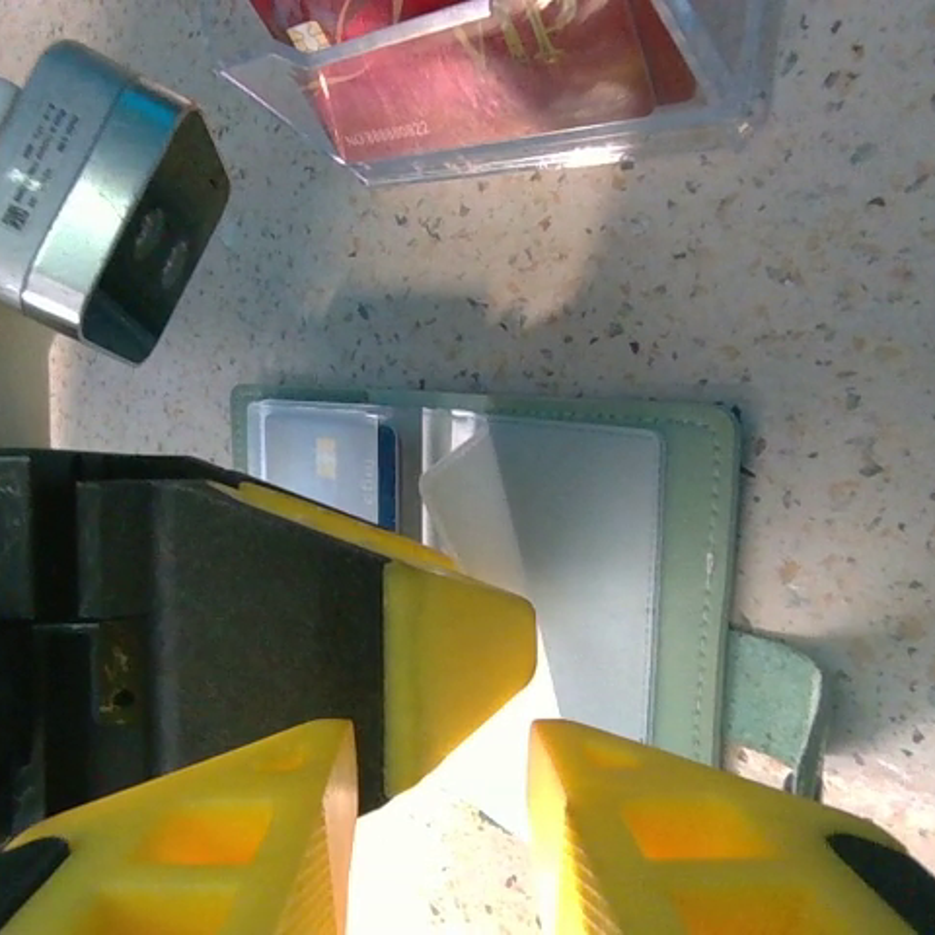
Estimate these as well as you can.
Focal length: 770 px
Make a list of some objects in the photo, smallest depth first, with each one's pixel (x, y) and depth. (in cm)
- red card: [532, 67]; 13.7 cm
- clear plastic box: [392, 90]; 15.5 cm

